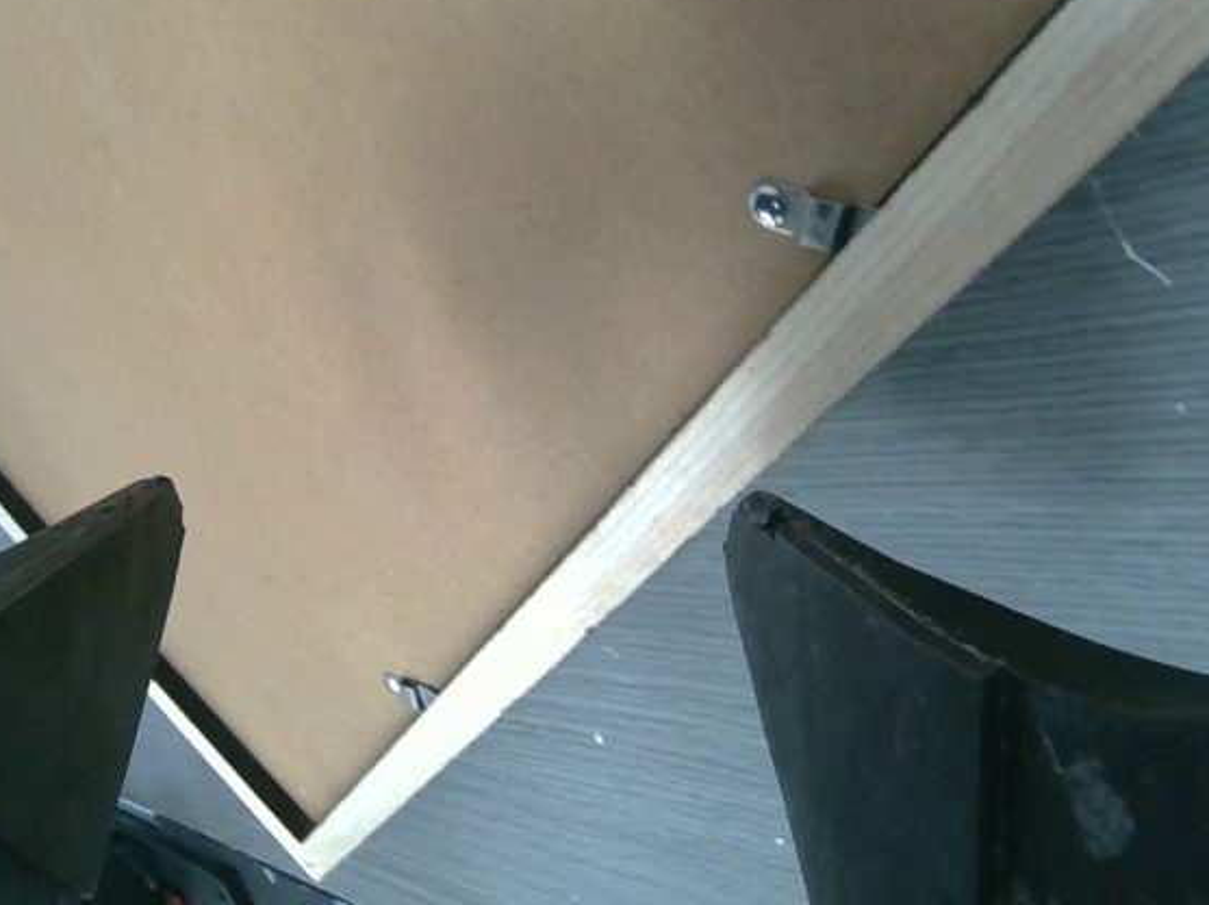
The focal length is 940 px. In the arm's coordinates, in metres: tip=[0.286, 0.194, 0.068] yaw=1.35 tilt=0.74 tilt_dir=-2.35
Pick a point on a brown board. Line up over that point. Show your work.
Brown board: at (315, 135)
Where the gripper would land: (610, 388)
Error right in the image ≈ -0.074 m
Error up in the image ≈ 0.040 m
Image right, in the arm's axes = (cos(yaw), sin(yaw)) = (cos(1.35), sin(1.35)) = (0.219, 0.976)
Image up, in the arm's axes = (-sin(yaw), cos(yaw)) = (-0.976, 0.219)
Move = error right × image right + error up × image up = -0.074 × (0.219, 0.976) + 0.040 × (-0.976, 0.219) = (-0.055, -0.063) m
Target = tip + move = (0.286, 0.194) + (-0.055, -0.063) = (0.231, 0.131) m
Length of the move = √((-0.055)² + (-0.063)²) = 0.084 m
Lined up before the move (within 0.02 m)? 0.084 ≥ 0.02, so no
